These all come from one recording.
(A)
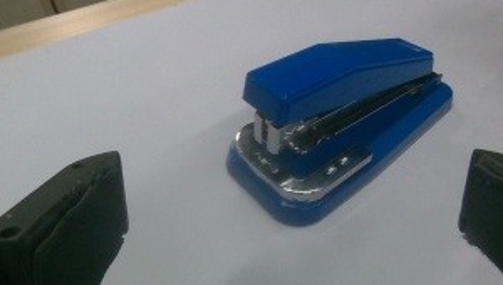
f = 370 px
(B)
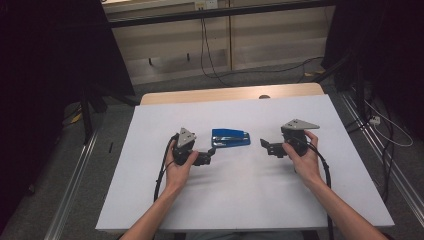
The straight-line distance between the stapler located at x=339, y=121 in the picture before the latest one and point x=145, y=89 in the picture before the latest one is 126 mm.
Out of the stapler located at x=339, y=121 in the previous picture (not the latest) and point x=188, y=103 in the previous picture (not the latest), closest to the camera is the stapler located at x=339, y=121 in the previous picture (not the latest).
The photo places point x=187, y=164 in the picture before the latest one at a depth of 183 mm.
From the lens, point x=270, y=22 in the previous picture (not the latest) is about 291 mm away.
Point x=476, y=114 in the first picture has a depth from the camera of 208 mm.
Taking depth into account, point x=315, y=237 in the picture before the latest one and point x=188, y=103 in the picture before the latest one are 112 mm apart.
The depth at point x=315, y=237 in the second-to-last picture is 153 mm.
